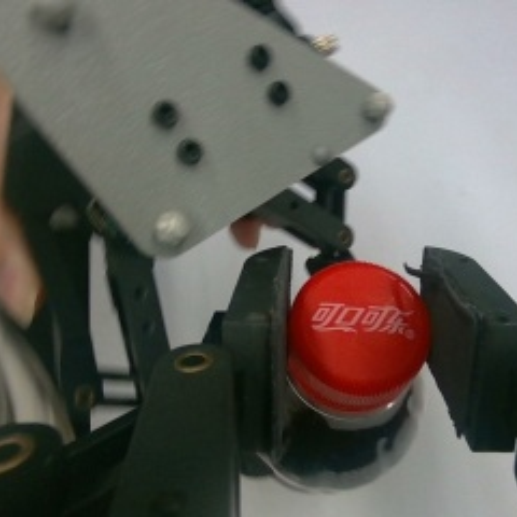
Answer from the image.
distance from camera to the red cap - 96 millimetres
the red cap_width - 31 millimetres
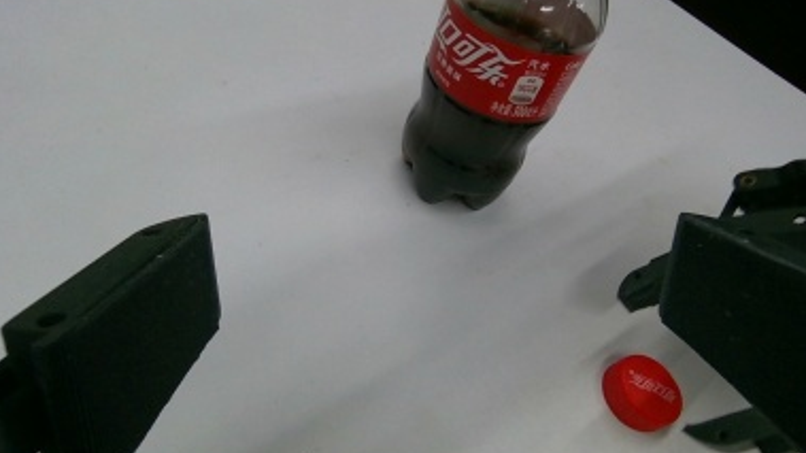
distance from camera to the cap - 190 millimetres
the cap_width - 30 millimetres
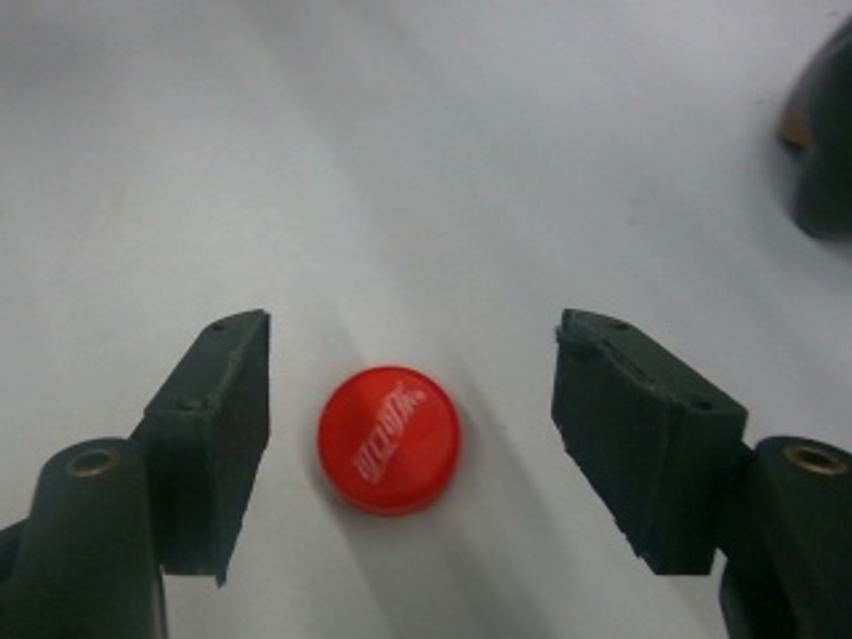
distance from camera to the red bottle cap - 114 millimetres
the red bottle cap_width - 28 millimetres
